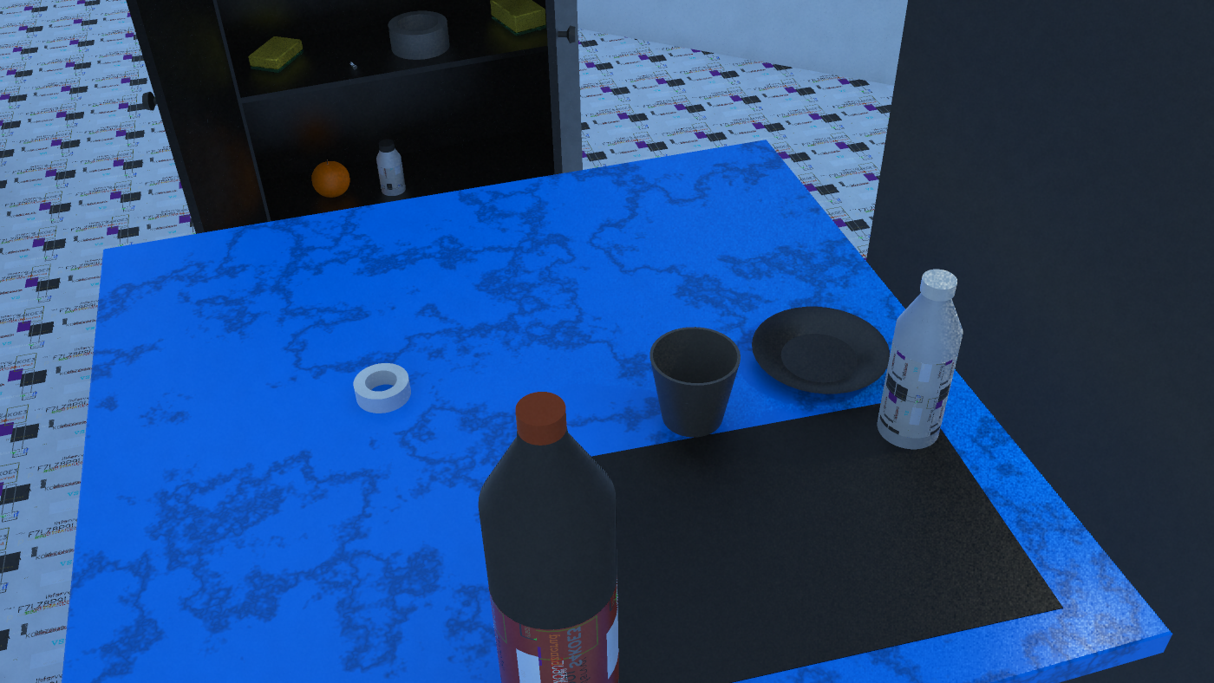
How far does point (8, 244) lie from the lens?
2.677 m

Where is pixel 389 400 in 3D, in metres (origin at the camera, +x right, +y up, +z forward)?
(-0.216, -0.059, 1.114)

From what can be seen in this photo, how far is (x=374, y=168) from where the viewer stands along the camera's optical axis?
7.661ft

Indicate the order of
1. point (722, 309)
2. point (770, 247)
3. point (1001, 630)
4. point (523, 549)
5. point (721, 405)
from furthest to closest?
point (770, 247), point (722, 309), point (721, 405), point (1001, 630), point (523, 549)

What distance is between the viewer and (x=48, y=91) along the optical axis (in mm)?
3296

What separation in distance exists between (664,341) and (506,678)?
0.396m

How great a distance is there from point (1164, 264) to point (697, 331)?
1.537ft

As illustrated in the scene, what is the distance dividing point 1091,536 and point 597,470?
1.715 feet

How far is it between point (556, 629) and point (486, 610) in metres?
0.217

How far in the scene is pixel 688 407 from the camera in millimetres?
1053

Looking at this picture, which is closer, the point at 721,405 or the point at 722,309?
the point at 721,405

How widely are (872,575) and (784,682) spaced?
13.6 centimetres

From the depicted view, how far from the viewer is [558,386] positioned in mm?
1149

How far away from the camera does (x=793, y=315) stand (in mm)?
1210

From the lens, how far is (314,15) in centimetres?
213.9

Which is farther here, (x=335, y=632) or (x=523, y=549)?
(x=335, y=632)

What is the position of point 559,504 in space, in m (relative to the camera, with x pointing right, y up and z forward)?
(-0.029, -0.099, 0.676)

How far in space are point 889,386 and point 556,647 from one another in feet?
1.493

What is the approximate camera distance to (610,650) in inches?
30.78

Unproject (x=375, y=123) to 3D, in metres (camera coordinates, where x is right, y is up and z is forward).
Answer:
(-0.480, 0.452, 2.316)

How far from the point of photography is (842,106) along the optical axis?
3147mm

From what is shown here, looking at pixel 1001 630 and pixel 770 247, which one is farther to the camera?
pixel 770 247

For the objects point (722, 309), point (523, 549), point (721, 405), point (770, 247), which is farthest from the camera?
point (770, 247)
